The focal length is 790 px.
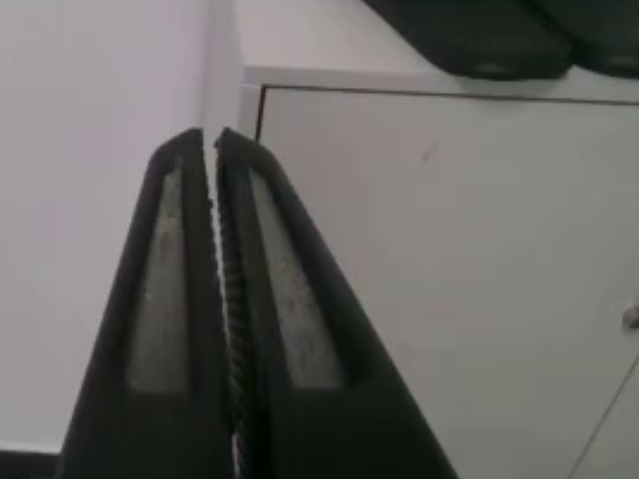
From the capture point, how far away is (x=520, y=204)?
477 mm

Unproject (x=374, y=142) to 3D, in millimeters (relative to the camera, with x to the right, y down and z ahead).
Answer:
(27, -52, 429)

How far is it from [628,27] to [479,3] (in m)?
0.078

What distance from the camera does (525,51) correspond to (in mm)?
416

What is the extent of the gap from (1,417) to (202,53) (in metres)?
0.577

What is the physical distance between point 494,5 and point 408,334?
210 millimetres

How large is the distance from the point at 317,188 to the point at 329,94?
59 millimetres

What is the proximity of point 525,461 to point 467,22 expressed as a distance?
36.6cm

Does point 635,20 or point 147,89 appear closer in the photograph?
point 635,20

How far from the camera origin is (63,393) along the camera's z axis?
3.153ft

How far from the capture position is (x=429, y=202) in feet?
1.520

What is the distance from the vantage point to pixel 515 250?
0.500 metres

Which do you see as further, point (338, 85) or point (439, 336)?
point (439, 336)

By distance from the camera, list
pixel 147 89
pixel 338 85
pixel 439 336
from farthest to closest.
pixel 147 89
pixel 439 336
pixel 338 85

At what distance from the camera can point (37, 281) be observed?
0.841 meters

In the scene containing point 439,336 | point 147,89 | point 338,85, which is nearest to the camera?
point 338,85

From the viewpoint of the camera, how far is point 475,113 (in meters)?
0.430

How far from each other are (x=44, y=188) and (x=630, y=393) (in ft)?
1.790

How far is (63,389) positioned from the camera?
0.955 meters

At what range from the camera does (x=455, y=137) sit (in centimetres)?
43.7

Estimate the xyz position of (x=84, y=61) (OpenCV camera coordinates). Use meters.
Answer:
(-0.220, -0.167, 0.692)

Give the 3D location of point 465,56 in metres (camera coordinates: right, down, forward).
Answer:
(0.070, -0.092, 0.407)

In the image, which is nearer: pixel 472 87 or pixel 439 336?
pixel 472 87
